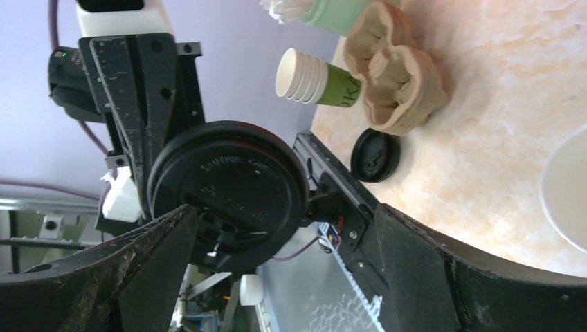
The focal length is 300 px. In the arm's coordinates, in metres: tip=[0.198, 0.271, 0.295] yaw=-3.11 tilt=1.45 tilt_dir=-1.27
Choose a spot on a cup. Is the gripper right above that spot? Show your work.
Cup: pixel (327, 86)
Going straight down, the gripper lands at: (580, 245)
Error right in the picture ≈ -0.241 m
Error up in the picture ≈ 0.312 m
Picture right, in the arm's axes = (cos(yaw), sin(yaw)) = (cos(-3.11), sin(-3.11)) = (-1.000, -0.032)
Picture up, in the arm's axes = (-sin(yaw), cos(yaw)) = (0.032, -1.000)
Move = error right · picture right + error up · picture up = -0.241 · (-1.000, -0.032) + 0.312 · (0.032, -1.000) = (0.251, -0.304) m
New position = tip + move = (0.198, 0.271) + (0.251, -0.304) = (0.449, -0.033) m
Distance to move = √(0.251² + (-0.304)²) = 0.394 m
Lined up (within 0.02 m)? 0.394 ≥ 0.02, so no
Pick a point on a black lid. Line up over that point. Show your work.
Black lid: pixel (376, 151)
Going straight down, the gripper lands at: (580, 245)
Error right in the picture ≈ -0.209 m
Error up in the picture ≈ 0.180 m
Picture right, in the arm's axes = (cos(yaw), sin(yaw)) = (cos(-3.11), sin(-3.11)) = (-1.000, -0.032)
Picture up, in the arm's axes = (-sin(yaw), cos(yaw)) = (0.032, -1.000)
Move = error right · picture right + error up · picture up = -0.209 · (-1.000, -0.032) + 0.180 · (0.032, -1.000) = (0.215, -0.173) m
New position = tip + move = (0.198, 0.271) + (0.215, -0.173) = (0.413, 0.098) m
Distance to move = √(0.215² + (-0.173)²) = 0.276 m
Lined up before the move (within 0.02 m)? 0.276 ≥ 0.02, so no
